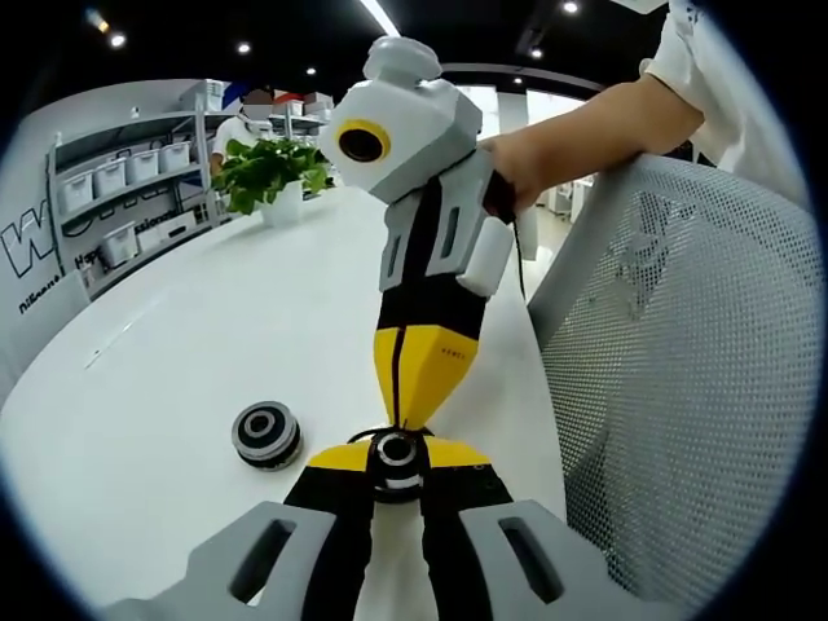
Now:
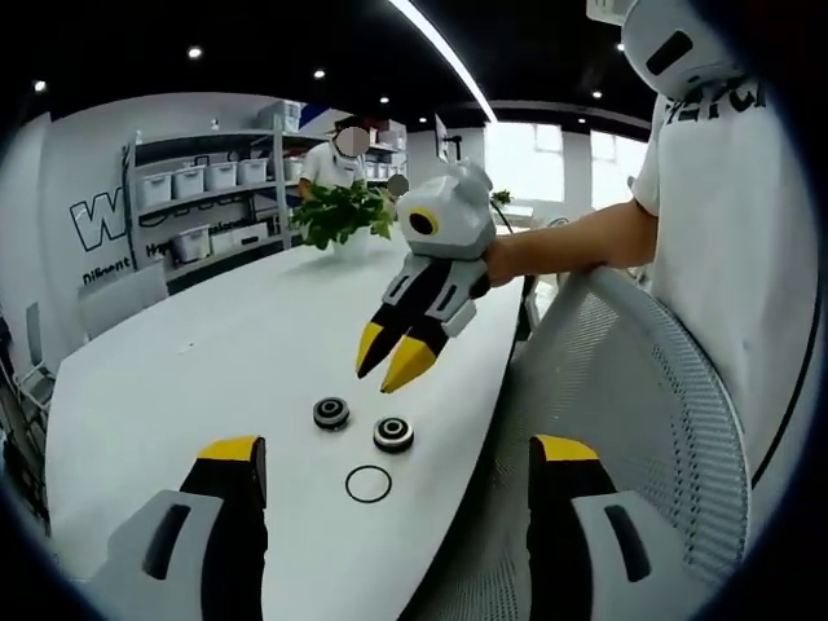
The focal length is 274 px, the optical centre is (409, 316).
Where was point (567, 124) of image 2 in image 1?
[502, 85]
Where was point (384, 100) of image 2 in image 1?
[311, 71]
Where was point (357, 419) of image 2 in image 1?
[315, 440]
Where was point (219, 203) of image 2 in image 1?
[143, 198]
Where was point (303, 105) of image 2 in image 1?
[226, 84]
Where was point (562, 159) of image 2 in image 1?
[498, 119]
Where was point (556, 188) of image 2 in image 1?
hidden
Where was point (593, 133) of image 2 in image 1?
[529, 93]
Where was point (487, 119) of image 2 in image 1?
hidden
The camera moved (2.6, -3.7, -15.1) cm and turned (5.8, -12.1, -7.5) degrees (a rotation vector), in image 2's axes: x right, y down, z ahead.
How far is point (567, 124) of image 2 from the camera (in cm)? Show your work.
Same point in image 1: (502, 85)
Lens distortion: too large to triangulate
Depth by eye ≈ 380.1 cm
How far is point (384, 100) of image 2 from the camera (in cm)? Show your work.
Same point in image 1: (311, 71)
Lens distortion: too large to triangulate
Depth by eye ≈ 340.2 cm
